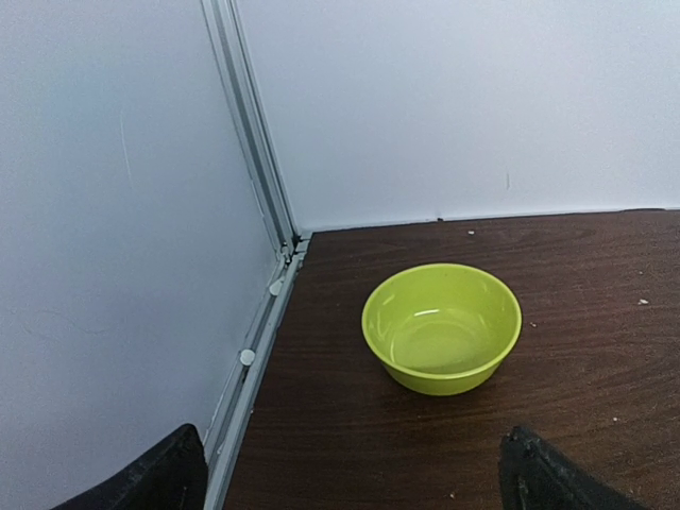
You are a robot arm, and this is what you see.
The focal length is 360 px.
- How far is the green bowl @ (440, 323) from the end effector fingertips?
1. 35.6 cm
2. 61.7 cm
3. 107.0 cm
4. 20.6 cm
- 4
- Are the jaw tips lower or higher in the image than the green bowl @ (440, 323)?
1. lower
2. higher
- 1
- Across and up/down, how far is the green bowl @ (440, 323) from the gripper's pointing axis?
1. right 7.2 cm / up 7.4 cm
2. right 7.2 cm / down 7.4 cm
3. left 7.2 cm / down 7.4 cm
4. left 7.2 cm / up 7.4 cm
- 2
